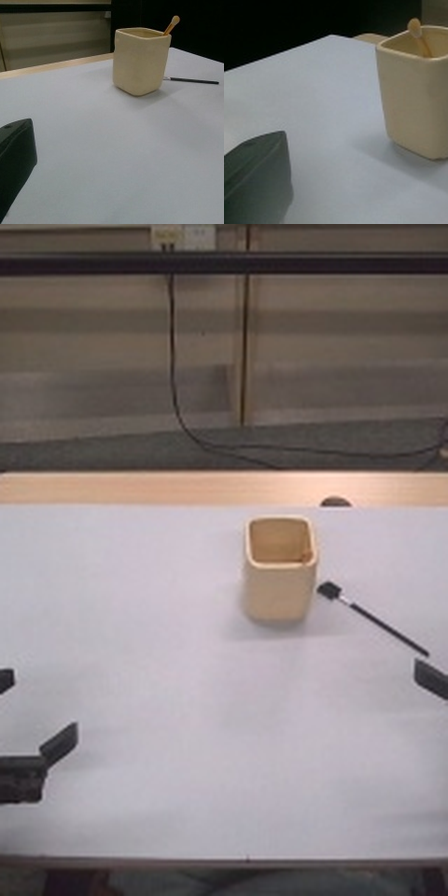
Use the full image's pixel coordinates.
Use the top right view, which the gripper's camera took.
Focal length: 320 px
Distance, the cream square cup at pixel <432, 90> to the spot at pixel <304, 181> in centimeters? 15.4
Distance, the spot at pixel <361, 105> to the spot at pixel <434, 86> in centimeters? 18.4
Distance, the spot at pixel <348, 63> to the spot at pixel <268, 183> in centimeters? 50.3
Distance, the spot at pixel <354, 134> to the spot at pixel <374, 63> in centimeters? 21.7
What's the range from the camera to the cream square cup at pixel <432, 90> in centimeters? 25.9
